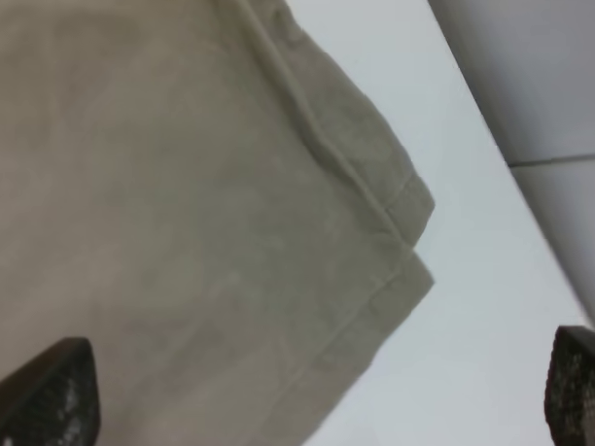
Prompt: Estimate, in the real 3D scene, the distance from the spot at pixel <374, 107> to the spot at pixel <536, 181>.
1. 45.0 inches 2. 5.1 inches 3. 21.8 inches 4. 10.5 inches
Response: 2

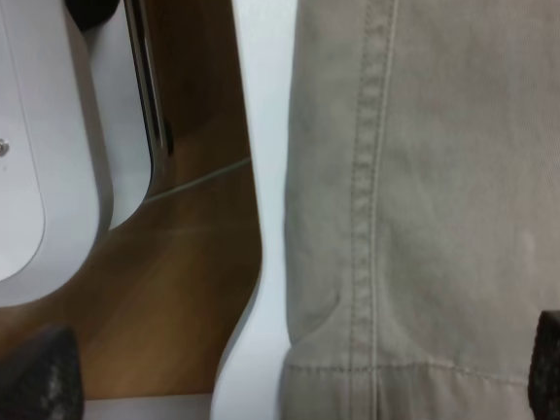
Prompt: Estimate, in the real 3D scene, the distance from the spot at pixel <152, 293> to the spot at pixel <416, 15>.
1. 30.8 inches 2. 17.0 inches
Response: 1

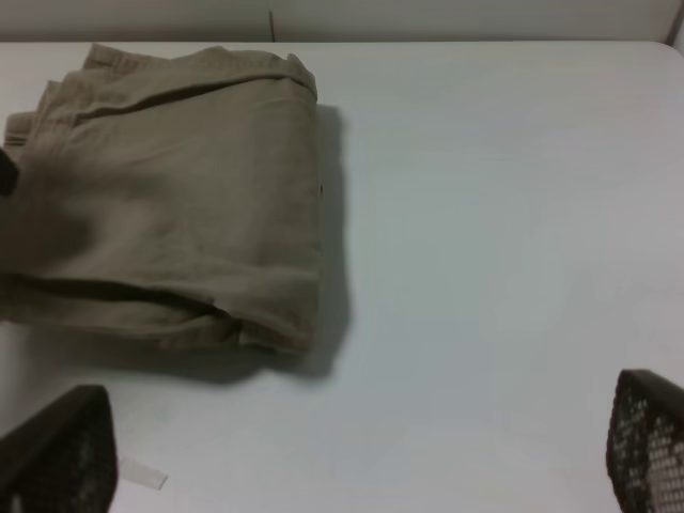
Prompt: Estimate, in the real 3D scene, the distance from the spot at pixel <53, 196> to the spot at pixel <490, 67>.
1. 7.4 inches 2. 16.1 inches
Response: 2

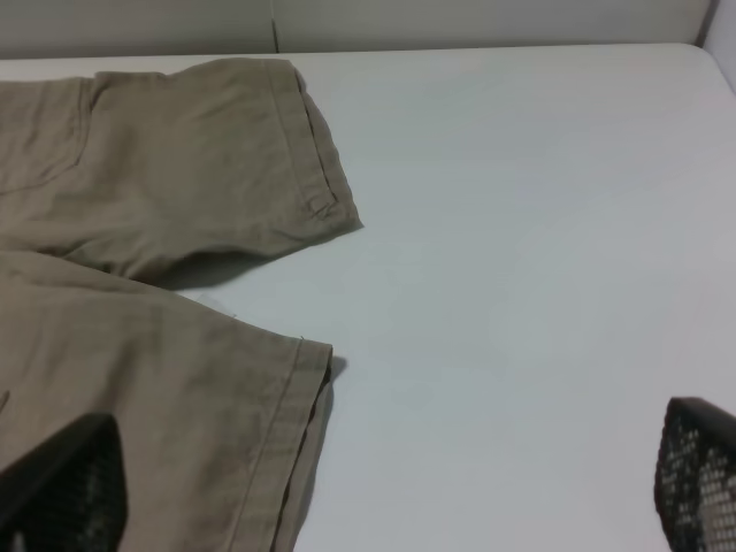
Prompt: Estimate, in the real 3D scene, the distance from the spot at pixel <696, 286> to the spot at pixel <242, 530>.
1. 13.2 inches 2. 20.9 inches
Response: 1

